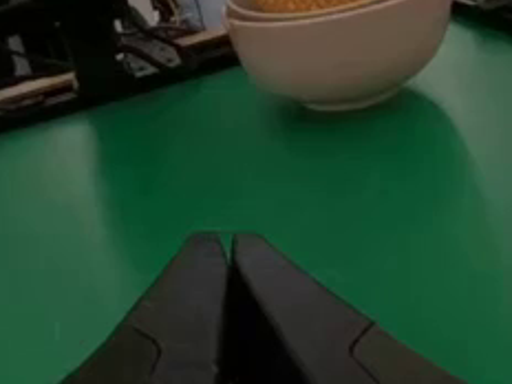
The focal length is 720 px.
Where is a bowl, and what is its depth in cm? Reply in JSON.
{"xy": [334, 60], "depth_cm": 51.5}
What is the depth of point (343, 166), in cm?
48.9
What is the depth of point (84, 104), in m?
0.742
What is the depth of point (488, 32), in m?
0.650
